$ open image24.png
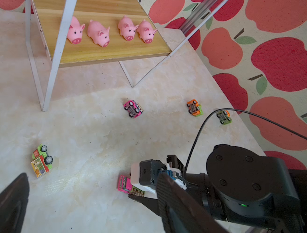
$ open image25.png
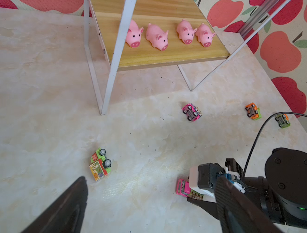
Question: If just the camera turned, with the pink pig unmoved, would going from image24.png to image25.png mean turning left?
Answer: Yes.

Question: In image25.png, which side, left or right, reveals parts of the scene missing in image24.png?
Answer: Left.

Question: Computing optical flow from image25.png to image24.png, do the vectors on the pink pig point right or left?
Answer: Left.

